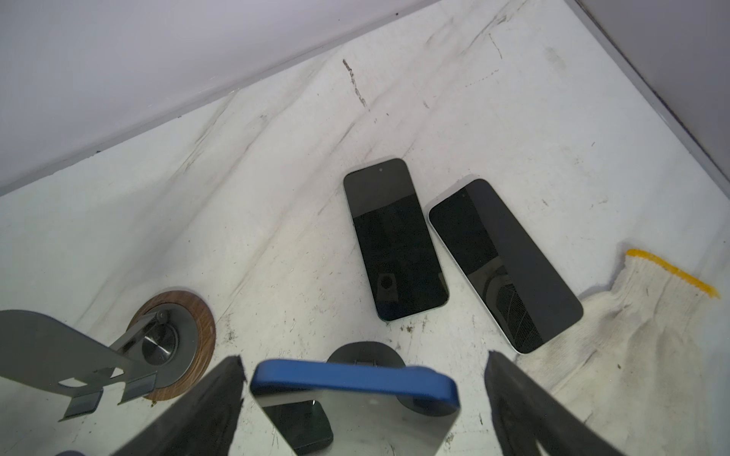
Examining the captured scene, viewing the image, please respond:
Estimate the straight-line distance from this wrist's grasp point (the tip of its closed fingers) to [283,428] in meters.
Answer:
0.044

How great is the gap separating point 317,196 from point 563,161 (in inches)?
10.32

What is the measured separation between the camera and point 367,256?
25.5 centimetres

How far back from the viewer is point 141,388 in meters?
0.191

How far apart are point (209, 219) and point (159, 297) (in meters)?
0.087

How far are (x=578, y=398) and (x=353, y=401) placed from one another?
0.778 ft

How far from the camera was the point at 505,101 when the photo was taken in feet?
0.950

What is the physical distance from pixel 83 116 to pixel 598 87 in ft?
1.983

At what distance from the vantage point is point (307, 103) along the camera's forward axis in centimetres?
31.2

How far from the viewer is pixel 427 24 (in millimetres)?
324

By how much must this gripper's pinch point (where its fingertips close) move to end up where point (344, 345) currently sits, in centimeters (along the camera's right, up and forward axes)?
(-1.6, -5.8, 14.8)

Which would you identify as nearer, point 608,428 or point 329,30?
point 608,428

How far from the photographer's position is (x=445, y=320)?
0.241 meters

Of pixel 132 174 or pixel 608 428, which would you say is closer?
pixel 608 428

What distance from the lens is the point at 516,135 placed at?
0.279m

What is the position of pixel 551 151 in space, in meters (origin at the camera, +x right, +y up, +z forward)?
(0.203, 0.070, 0.271)

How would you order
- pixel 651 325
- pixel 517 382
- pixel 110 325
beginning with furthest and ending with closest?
pixel 110 325
pixel 651 325
pixel 517 382

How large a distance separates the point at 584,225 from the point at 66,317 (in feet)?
1.782

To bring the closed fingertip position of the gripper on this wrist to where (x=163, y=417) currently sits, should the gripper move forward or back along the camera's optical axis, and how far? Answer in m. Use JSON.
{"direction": "back", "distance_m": 0.028}

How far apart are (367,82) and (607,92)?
0.266 meters

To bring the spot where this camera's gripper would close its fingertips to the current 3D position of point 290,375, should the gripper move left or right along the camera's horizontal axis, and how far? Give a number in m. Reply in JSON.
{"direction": "left", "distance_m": 0.023}

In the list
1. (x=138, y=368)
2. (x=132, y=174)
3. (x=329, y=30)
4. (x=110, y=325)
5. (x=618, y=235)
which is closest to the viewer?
(x=138, y=368)

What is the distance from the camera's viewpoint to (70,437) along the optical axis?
245 millimetres

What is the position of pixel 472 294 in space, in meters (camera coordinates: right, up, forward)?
(0.107, -0.064, 0.245)

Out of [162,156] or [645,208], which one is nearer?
[645,208]

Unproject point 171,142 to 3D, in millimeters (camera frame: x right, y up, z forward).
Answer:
(-234, 92, 315)

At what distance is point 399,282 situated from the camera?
0.808ft
